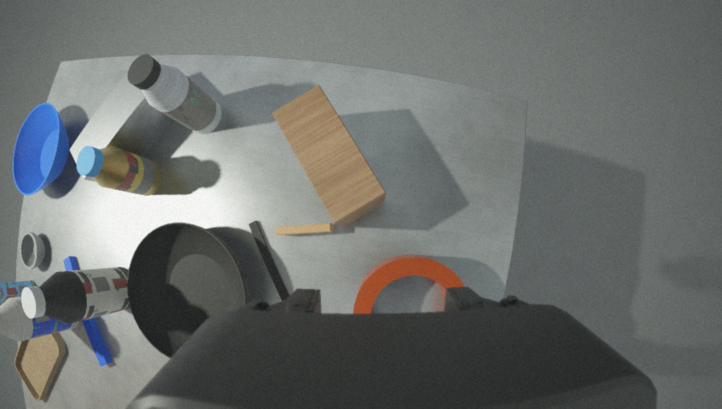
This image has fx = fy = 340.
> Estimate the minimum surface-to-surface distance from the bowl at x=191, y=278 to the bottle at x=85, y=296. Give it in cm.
about 2 cm
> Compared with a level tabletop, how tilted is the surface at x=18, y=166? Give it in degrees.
about 62 deg
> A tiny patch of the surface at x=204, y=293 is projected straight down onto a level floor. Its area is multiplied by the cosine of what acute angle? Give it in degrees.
about 0 deg
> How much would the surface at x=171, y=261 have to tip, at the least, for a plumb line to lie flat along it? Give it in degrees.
about 64 deg
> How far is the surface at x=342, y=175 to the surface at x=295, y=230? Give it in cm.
about 9 cm
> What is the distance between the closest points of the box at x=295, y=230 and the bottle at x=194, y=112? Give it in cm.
about 14 cm
